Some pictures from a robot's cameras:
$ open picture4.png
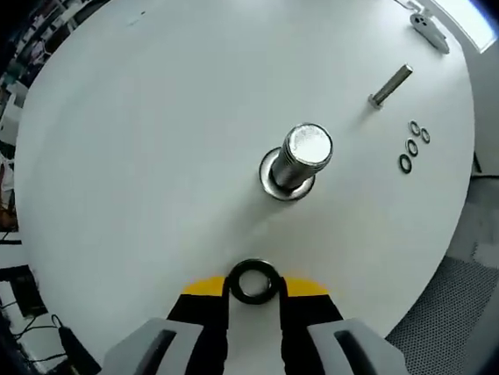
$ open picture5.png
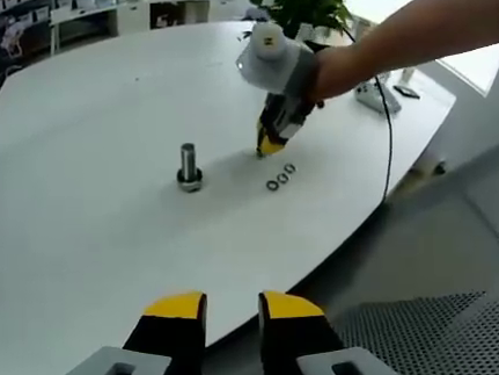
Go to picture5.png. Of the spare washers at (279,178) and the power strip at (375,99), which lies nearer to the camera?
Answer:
the spare washers
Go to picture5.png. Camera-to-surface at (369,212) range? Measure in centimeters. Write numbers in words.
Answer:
thirty-six centimetres
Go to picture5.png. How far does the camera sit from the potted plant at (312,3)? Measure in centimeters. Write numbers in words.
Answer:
seventy-three centimetres
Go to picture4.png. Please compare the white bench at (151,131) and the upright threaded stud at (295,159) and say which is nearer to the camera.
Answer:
the upright threaded stud
